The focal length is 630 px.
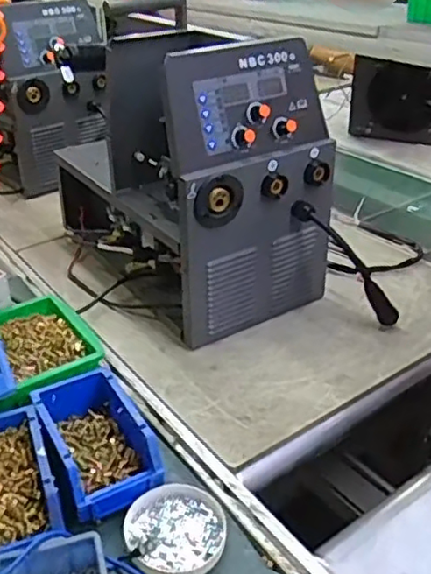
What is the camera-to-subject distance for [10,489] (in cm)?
66.9

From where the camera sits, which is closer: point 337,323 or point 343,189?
point 337,323

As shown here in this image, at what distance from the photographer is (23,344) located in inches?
33.66

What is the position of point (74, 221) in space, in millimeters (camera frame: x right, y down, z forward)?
(-291, -135, 1272)

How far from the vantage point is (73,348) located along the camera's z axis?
843 millimetres

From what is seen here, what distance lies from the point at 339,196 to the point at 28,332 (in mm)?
825

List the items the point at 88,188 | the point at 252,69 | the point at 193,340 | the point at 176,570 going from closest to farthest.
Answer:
the point at 176,570, the point at 252,69, the point at 193,340, the point at 88,188

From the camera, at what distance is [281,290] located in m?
1.010

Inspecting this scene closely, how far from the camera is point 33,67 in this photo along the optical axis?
1306mm

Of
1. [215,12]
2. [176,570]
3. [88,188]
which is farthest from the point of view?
[215,12]

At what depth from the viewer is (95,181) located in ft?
3.514

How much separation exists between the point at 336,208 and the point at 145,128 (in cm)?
54.6

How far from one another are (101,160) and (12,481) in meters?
0.604

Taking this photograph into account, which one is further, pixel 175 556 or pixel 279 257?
pixel 279 257

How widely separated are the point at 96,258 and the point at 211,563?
26.62 inches

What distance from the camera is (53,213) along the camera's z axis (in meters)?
1.341

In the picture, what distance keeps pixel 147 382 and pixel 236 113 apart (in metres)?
0.401

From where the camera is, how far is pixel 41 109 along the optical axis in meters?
1.347

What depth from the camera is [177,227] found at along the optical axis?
0.915m

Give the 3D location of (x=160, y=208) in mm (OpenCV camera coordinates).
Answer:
(-88, -126, 991)

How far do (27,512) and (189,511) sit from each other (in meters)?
0.169

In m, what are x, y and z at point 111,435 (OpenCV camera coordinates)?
(-0.123, 0.175, 0.752)

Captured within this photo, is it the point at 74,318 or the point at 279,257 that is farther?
the point at 279,257
